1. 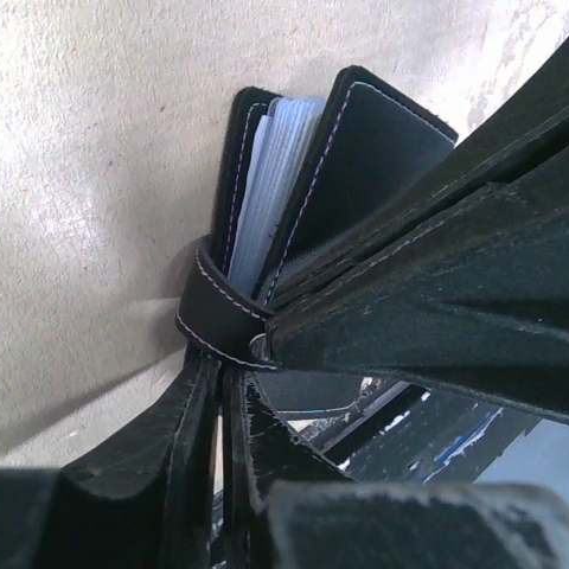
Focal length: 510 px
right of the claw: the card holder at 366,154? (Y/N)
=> Y.
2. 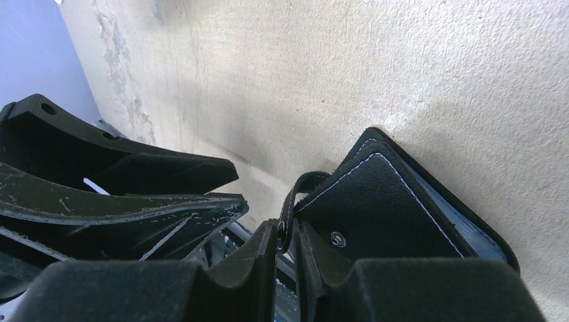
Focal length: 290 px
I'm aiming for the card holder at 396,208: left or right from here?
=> Right.
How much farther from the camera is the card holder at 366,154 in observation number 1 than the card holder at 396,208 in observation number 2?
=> 3.7cm.
